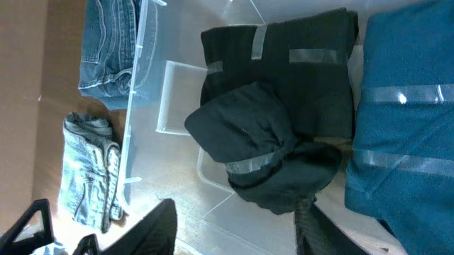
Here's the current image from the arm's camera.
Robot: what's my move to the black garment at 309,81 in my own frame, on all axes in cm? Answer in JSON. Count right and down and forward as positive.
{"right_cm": 8.5, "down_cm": -1.6, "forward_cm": 15.9}
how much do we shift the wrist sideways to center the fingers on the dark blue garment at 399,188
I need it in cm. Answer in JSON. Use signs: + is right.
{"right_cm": 14.5}
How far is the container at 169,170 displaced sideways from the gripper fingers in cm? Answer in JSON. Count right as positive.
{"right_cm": -7.8}
